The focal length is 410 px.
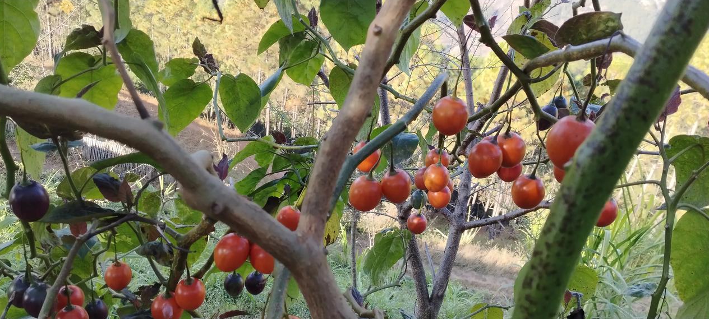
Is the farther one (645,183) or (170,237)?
(170,237)

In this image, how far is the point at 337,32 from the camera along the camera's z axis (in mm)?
417

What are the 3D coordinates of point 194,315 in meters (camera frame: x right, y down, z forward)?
(-0.17, 0.17, 0.44)

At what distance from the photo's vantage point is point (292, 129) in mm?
2484

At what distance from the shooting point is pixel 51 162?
13.9ft

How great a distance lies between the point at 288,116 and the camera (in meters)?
3.96

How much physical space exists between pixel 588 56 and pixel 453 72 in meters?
3.06

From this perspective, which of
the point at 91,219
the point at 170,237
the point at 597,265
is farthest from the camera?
the point at 597,265

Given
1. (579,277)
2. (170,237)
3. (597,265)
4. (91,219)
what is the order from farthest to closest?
(597,265) > (579,277) > (170,237) > (91,219)

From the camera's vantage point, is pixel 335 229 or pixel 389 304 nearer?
pixel 335 229

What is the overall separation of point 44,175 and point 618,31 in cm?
429

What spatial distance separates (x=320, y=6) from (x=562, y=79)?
0.93ft

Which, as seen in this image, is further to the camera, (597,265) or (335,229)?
(597,265)

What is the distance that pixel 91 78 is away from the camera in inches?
17.5

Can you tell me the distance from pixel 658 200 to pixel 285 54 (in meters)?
3.22

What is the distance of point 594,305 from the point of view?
1603 mm

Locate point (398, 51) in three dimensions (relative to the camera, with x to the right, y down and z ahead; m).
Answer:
(0.03, -0.09, 0.33)

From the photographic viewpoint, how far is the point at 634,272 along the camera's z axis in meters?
2.10

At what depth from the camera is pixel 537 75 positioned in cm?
53

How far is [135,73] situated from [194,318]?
0.28 m

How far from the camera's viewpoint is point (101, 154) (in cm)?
412

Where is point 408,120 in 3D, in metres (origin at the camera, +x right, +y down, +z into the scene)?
(0.04, -0.03, 0.28)

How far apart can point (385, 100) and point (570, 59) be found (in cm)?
67
